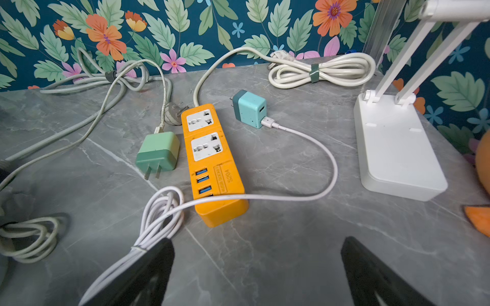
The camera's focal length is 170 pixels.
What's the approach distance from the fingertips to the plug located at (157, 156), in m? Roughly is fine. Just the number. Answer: 0.12
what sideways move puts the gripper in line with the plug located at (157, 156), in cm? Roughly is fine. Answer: left: 12
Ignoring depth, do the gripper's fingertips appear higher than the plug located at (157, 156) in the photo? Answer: no
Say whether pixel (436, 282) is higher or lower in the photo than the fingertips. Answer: lower
